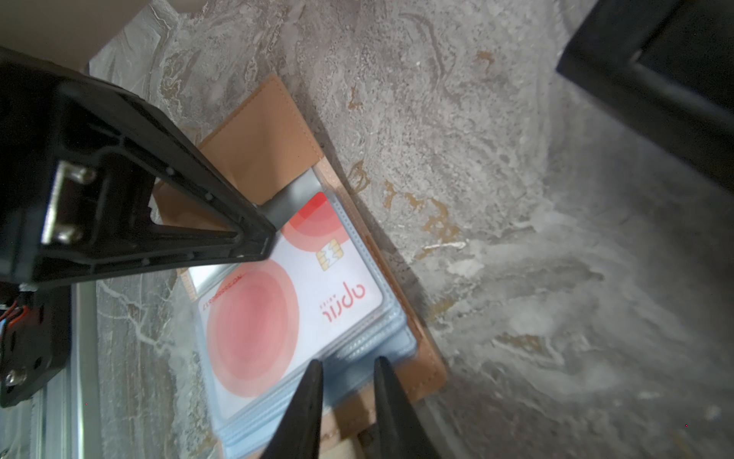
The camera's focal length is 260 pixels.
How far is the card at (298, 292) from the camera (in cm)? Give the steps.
Physical size ≈ 8.4 cm
Edges: (211, 368), (354, 245)
Size in the image = √((354 − 211)² + (368 − 245)²) = 189 px
Distance = focal length × physical size ÷ size in the image = 260 × 8.4 ÷ 189 = 11.6 cm
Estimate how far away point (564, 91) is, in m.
0.10
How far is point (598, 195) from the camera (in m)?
0.09
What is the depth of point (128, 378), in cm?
15.5
